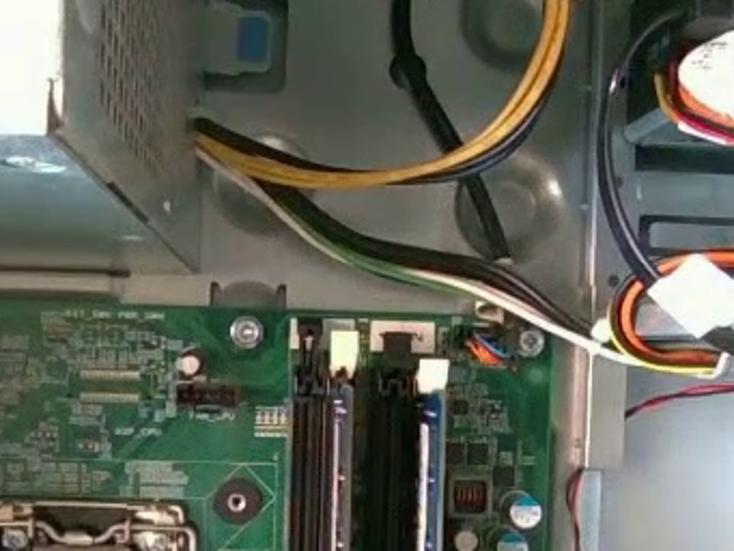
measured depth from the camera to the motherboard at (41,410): 8.2 in
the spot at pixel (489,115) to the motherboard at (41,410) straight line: 5.6 in
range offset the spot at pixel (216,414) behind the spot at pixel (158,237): 2.5 in
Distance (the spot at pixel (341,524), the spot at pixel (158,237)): 3.7 in
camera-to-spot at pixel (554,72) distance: 6.8 in
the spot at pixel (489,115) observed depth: 9.4 in
